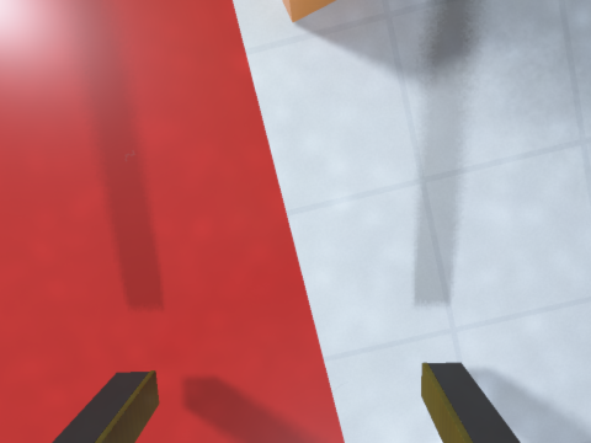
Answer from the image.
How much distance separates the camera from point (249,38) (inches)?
about 4.9 in
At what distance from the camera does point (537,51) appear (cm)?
about 12.0 cm
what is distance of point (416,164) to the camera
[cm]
about 12.6 cm
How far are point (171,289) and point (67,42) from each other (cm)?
about 9.1 cm
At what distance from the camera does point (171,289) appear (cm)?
about 13.7 cm
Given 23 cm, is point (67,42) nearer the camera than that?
yes
